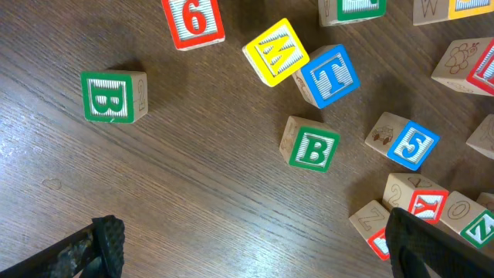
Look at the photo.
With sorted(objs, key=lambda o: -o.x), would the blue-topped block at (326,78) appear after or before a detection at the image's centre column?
before
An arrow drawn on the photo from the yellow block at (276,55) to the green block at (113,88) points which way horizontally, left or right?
left
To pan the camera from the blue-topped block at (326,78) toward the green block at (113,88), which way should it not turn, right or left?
right
